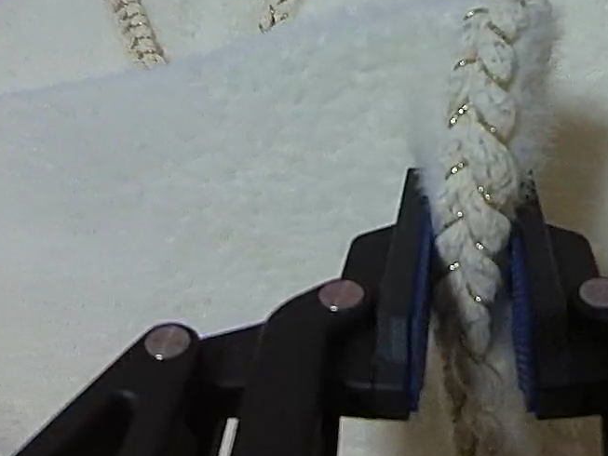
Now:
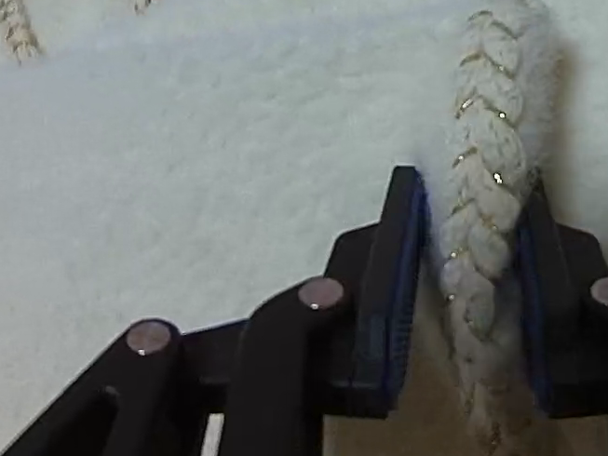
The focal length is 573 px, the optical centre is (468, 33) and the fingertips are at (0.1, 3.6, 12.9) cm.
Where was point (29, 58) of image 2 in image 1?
[155, 65]
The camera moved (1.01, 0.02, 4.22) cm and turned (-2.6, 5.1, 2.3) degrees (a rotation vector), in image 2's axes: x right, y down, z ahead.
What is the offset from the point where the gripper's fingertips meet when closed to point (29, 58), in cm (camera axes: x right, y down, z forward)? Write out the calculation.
Match in image 1: (155, 65)
Lens distortion: too large to triangulate
Depth ~ 17.0 cm
Right of the camera ~ -16.7 cm
Down from the camera ~ 0.9 cm
Offset = (right, down, depth) - fingertips = (-16.7, 0.9, 17.0) - (0.1, 3.6, 12.9) = (-16.8, -2.7, 4.1) cm
Would the fingertips close on that exact spot? no
